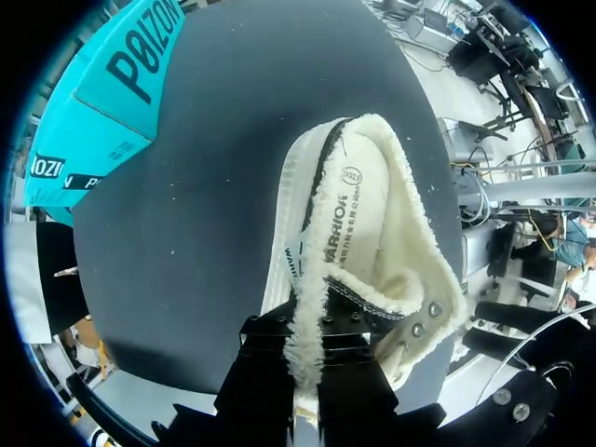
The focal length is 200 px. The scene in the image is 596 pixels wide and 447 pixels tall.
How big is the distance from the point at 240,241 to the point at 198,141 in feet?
0.43

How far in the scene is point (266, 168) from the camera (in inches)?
7.70

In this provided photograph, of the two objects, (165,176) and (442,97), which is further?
(442,97)

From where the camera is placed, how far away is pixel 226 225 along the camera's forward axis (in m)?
0.20

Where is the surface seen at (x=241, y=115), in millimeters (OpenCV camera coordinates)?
(-76, -134, 190)

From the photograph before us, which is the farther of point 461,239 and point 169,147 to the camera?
point 461,239

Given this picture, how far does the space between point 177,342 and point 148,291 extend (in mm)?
79

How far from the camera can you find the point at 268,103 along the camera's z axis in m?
0.19

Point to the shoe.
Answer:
[364,215]

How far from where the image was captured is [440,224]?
8.44 inches

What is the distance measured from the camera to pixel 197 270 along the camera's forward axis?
19.4 centimetres

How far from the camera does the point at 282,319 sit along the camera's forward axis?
8.8cm

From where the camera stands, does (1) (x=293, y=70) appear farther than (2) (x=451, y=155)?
No

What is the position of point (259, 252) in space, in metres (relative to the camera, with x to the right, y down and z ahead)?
(-0.049, 0.022, 0.198)

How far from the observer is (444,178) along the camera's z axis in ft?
0.70

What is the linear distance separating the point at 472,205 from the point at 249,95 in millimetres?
1033

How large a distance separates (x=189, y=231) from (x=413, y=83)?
1.232 feet

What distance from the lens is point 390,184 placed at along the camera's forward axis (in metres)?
0.14
